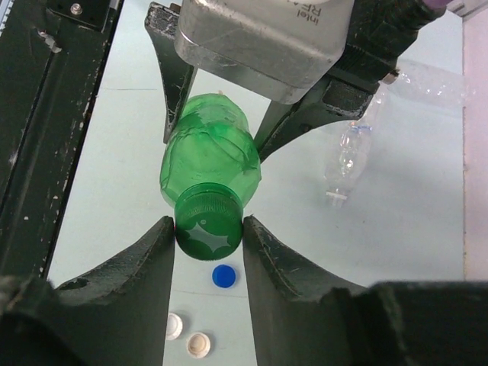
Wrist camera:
If the lens is focused on the white bottle cap @ (175,323), should I tell the photographer to turn the focus nearer or farther to sharpen the green bottle @ (211,171)? -> Nearer
Which would a tape measure from the camera show a bigger reading for, the green bottle @ (211,171) or the blue cap @ (223,272)? -> The blue cap
If the camera fired its flash, would the white bottle cap @ (175,323) catch more of that light than the green cap @ (209,205)? -> No
